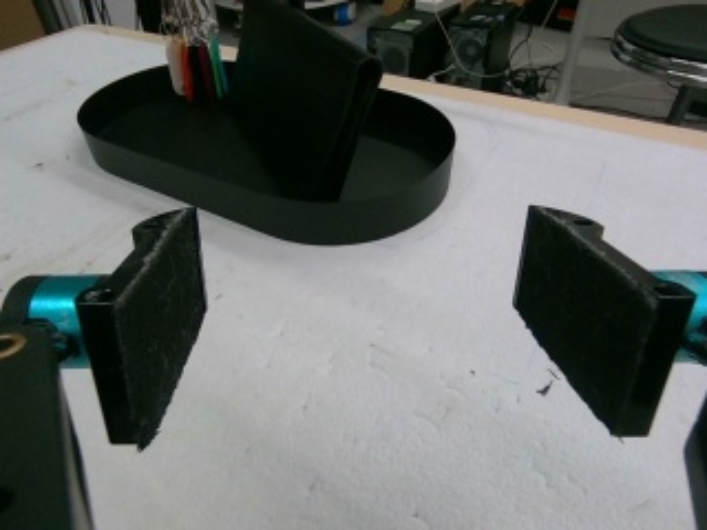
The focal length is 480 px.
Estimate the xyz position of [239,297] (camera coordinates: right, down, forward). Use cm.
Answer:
(-5.9, 1.7, 24.6)

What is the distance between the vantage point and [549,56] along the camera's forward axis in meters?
2.181

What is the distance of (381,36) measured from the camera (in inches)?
60.83

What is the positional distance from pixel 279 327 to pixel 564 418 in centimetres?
12.8

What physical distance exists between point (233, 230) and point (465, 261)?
13.6 cm

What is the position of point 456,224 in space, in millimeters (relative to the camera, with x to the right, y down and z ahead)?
(60, -24, 289)

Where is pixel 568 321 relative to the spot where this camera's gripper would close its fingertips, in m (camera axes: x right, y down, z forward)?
(0.041, 0.005, -0.015)

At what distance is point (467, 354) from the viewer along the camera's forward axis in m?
0.218

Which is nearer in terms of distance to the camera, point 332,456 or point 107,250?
point 332,456

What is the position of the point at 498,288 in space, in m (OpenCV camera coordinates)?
(0.073, 0.012, 0.249)

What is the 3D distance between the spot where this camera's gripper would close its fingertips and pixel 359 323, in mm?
121

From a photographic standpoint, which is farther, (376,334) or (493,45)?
(493,45)

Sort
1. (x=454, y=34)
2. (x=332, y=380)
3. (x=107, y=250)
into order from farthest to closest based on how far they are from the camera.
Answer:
(x=454, y=34), (x=107, y=250), (x=332, y=380)

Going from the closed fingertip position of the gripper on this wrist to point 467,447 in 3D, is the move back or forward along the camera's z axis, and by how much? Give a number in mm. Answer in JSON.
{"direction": "forward", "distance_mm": 73}

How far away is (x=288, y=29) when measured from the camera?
30.5 centimetres

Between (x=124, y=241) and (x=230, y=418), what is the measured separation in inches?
5.74

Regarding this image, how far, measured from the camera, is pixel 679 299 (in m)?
0.076

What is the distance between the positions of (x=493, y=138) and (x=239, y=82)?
20.4 centimetres

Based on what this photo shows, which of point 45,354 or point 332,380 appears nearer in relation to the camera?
point 45,354

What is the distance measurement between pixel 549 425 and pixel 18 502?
7.41 inches

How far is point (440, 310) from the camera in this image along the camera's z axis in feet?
0.780

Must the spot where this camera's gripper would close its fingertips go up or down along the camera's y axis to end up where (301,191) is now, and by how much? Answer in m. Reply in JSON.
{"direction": "up", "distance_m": 0.052}

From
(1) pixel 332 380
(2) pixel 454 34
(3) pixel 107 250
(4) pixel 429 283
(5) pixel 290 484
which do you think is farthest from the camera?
(2) pixel 454 34

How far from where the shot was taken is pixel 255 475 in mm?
176

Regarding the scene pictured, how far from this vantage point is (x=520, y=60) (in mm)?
2132

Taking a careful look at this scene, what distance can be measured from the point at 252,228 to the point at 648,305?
236mm

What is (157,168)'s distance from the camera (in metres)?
0.301
